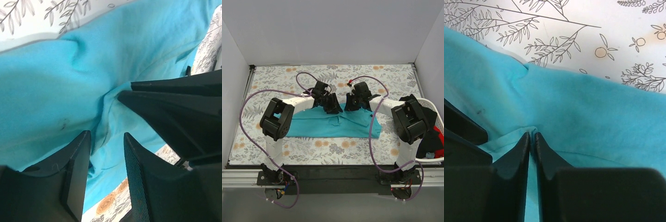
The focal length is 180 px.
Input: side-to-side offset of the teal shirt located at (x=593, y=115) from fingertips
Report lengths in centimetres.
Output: 4.9 to the right
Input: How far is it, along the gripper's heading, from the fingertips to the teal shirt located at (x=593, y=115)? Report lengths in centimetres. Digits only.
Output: 0.9
